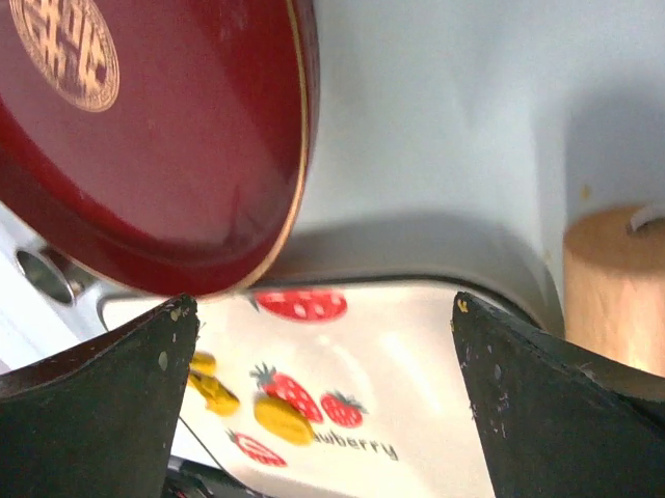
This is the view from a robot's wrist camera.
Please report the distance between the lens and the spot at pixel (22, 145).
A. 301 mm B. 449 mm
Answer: A
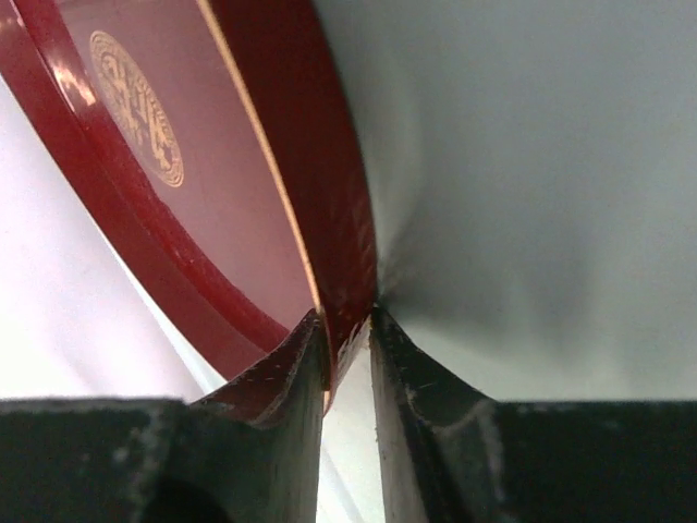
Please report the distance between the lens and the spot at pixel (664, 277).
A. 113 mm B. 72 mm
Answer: B
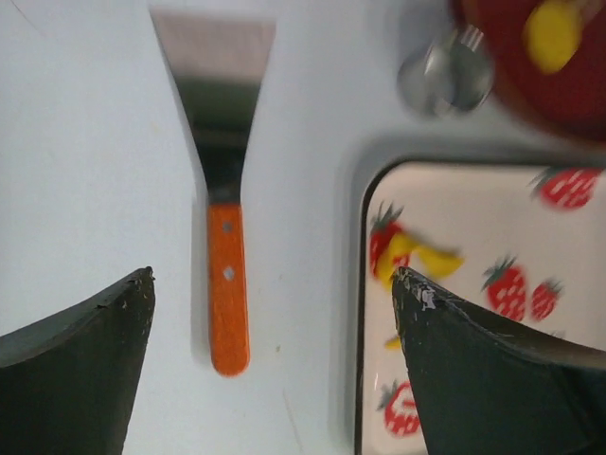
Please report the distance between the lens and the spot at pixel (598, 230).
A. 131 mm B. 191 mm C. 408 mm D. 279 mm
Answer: C
